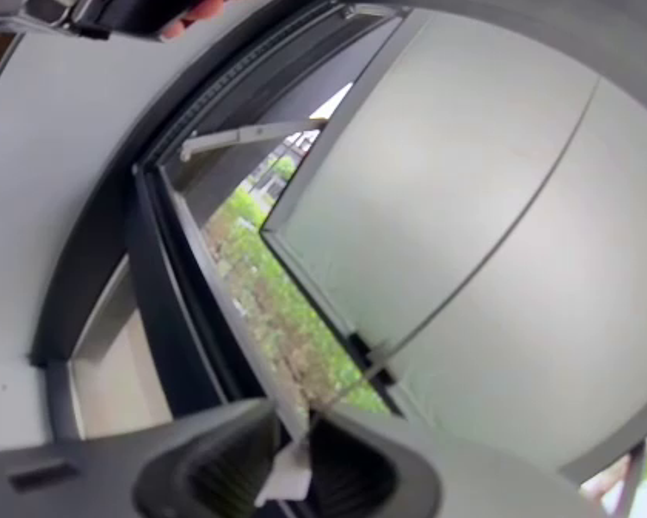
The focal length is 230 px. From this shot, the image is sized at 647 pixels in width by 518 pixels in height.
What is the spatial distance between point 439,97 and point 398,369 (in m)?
0.51

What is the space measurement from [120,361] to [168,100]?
0.91 m

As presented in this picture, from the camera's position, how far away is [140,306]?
20.7 cm

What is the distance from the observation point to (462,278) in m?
0.36

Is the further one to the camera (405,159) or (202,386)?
(405,159)

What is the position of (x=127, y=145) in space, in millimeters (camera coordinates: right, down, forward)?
(-316, -202, 292)

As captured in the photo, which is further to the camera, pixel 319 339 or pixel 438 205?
pixel 319 339

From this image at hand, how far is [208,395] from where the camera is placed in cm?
13.1

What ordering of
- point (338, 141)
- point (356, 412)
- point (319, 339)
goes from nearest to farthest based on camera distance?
point (356, 412) → point (338, 141) → point (319, 339)

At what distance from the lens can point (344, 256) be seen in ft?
1.57

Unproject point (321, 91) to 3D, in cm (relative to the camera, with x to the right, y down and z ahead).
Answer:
(0.4, -37.7, 47.6)

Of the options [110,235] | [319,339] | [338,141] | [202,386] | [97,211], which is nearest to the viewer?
[202,386]

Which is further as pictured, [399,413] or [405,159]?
[405,159]

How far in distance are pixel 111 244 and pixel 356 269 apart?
50.6 cm

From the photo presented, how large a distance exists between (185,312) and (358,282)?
344mm

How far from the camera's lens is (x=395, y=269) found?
420 mm

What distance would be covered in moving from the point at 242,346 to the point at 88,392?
768 mm

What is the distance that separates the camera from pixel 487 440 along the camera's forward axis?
288 millimetres

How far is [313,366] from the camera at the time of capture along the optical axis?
1.53m

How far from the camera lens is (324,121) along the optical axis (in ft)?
1.56

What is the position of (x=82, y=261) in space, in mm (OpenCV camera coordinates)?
(-494, -13, 333)

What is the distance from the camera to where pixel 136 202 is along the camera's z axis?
0.894 ft

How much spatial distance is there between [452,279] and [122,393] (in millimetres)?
1016
